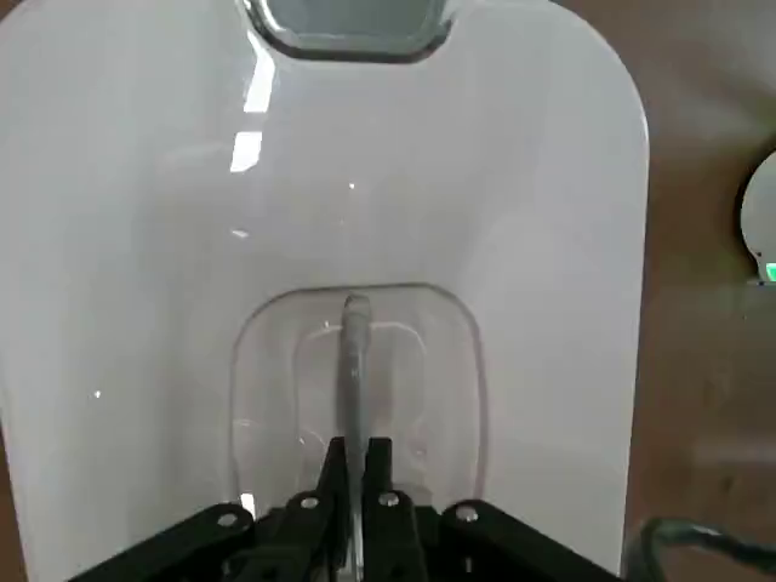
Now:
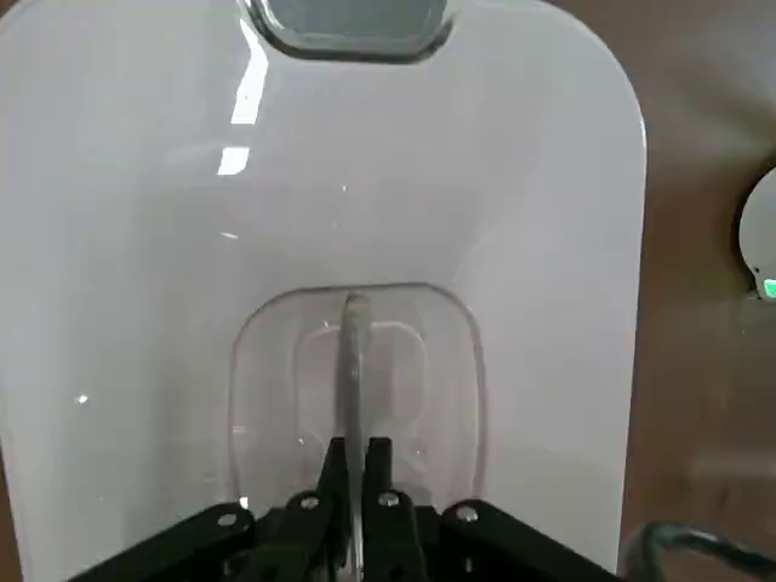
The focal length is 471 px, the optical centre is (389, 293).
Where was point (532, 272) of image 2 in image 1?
[537, 230]
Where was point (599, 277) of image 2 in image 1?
[604, 235]
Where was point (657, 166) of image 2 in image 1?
[658, 151]
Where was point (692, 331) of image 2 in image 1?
[695, 317]
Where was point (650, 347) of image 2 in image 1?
[652, 333]
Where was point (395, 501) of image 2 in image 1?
on the gripper
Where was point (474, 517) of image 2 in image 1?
on the gripper
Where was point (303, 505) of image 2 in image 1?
on the gripper
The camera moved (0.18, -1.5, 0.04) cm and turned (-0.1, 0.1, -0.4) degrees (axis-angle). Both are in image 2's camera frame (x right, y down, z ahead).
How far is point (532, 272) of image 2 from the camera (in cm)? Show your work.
Same point in image 1: (537, 230)
Lens distortion: small
With the camera's turn undone = (537, 230) rotated by (0.1, -0.1, 0.4) degrees = (537, 230)
Shift in y = 230 − 272 = -42 px
Pixels from centre = 230 − 293 = -63 px
Depth = (focal length × move down − pixels from centre × move ahead) / shift = (471 × (-1.5) − (-63) × 0.04) / (-42) = (-706.5 − (-2.52)) / (-42) = -703.98 / (-42) = 16.8 cm
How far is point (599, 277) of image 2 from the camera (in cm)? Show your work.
Same point in image 1: (604, 235)
Lens distortion: small
With the camera's turn undone = (604, 235) rotated by (0.1, -0.1, 0.4) degrees = (603, 236)
Shift in y = 236 − 277 = -41 px
Pixels from centre = 236 − 293 = -57 px
Depth = (focal length × move down − pixels from centre × move ahead) / shift = (471 × (-1.5) − (-57) × 0.04) / (-41) = (-706.5 − (-2.28)) / (-41) = -704.22 / (-41) = 17.2 cm
